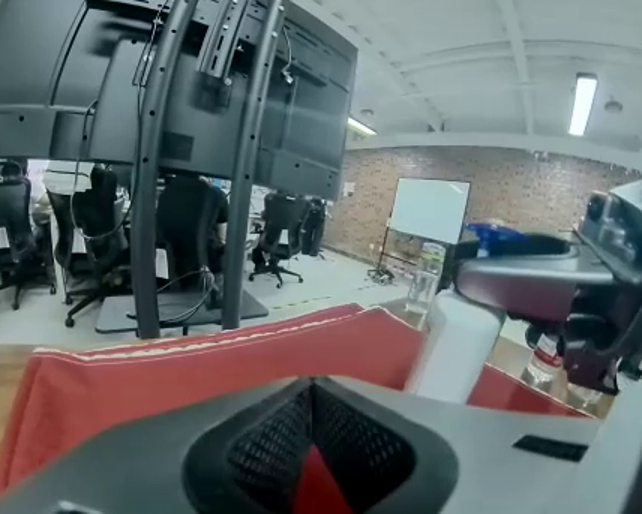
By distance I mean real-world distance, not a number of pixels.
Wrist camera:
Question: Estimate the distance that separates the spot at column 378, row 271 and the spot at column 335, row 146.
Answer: Estimated: 126.1 in.

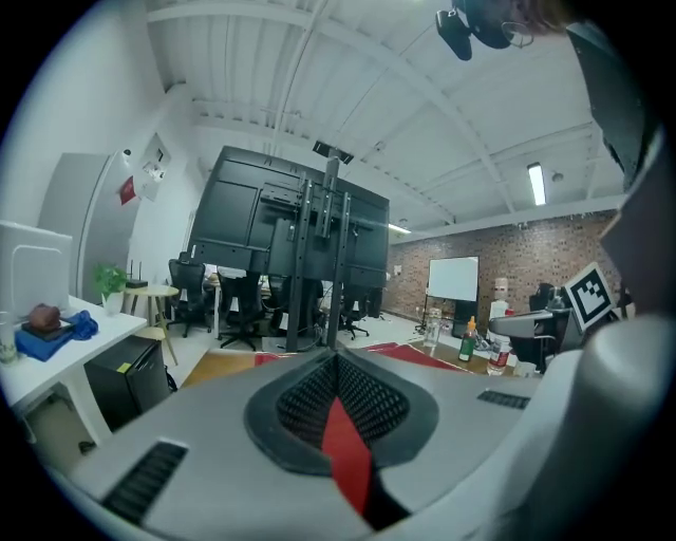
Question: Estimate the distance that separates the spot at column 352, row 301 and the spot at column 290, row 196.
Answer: Estimated: 90.3 in.

